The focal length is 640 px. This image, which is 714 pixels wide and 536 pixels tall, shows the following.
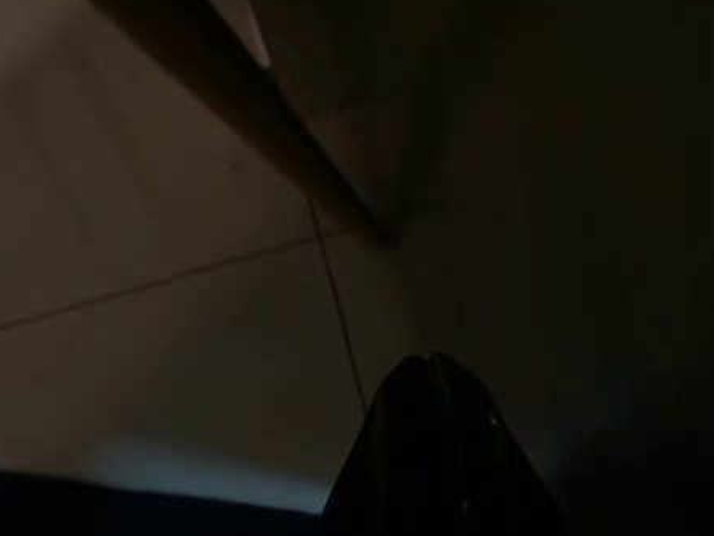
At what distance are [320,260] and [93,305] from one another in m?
0.245

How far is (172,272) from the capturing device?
2.234 ft

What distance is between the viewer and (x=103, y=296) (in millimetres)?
684

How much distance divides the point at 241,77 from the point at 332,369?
0.335 meters

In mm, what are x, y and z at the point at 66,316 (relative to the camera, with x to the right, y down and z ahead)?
(-306, 52, 684)

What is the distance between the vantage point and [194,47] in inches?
12.87

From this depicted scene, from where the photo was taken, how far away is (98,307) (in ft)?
2.235

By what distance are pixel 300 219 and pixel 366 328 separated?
0.448 feet

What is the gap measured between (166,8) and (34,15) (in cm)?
63.4

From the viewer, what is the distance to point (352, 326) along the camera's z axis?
2.087ft

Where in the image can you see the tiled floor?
(89, 252)

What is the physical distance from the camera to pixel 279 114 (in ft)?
1.332

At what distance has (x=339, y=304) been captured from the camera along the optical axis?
0.645m

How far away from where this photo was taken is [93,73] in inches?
31.07

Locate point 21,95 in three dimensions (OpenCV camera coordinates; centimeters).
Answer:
(-40.4, -20.7, 79.6)

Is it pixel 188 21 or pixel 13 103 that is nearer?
pixel 188 21
